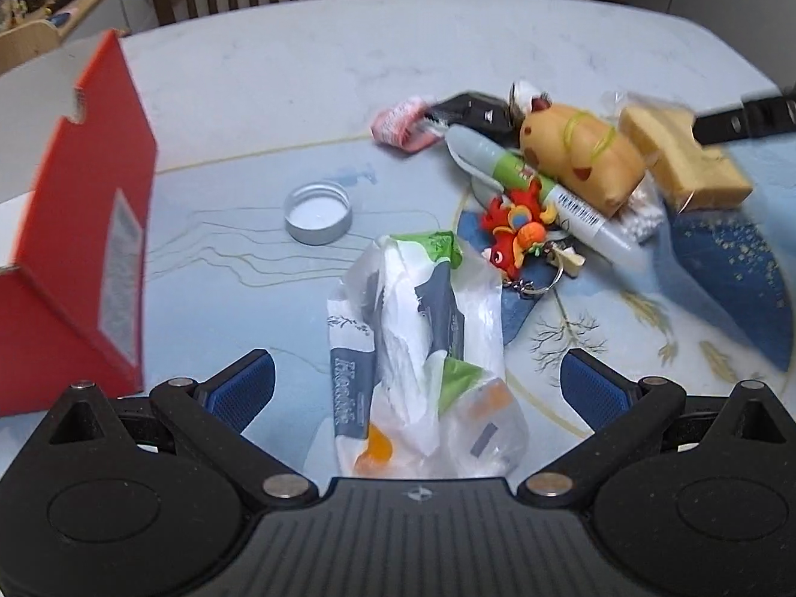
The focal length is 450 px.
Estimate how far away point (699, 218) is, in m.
0.278
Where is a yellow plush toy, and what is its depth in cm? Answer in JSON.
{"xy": [564, 142], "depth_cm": 22.4}
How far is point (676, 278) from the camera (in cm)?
24.4
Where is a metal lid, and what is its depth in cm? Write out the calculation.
Pixel: (318, 216)
Edge pixels: (284, 216), (351, 210)
Apparent size = sqrt((351 - 284)**2 + (216 - 210)**2) = 67 px
Physical size ~ 4.1 cm
Distance from the camera = focal length * physical size / apparent size = 450 * 4.1 / 67 = 27.5 cm
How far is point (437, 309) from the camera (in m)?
0.164
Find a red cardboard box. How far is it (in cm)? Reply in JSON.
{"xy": [45, 270], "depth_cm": 12.3}
